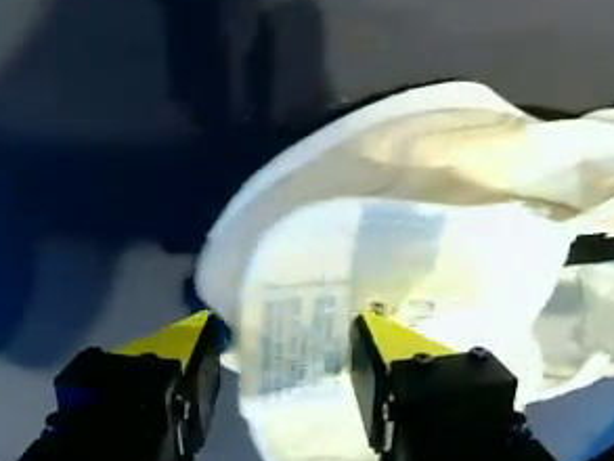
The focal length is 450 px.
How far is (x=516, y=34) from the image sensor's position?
177 millimetres

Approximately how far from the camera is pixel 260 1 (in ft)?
0.486

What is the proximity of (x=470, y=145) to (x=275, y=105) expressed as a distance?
77 mm

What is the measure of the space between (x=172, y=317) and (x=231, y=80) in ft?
0.349

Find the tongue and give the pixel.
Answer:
[296, 438]

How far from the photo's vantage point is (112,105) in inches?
5.92

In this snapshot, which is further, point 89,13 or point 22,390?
point 22,390

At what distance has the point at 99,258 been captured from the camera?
0.566 ft

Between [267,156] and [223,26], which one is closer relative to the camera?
[223,26]

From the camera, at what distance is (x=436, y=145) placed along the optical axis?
0.524ft

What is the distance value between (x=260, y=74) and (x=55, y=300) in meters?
0.134

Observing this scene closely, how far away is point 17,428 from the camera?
200 mm

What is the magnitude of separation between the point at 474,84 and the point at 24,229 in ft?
0.661

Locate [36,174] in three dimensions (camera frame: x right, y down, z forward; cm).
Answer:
(-10.8, -1.8, 15.3)

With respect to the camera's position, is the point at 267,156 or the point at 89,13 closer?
the point at 89,13

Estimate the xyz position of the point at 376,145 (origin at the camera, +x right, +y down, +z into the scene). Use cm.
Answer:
(2.5, -3.0, 15.8)

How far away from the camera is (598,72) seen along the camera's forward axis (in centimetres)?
19.7

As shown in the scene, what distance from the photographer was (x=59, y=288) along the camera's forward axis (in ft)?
0.569
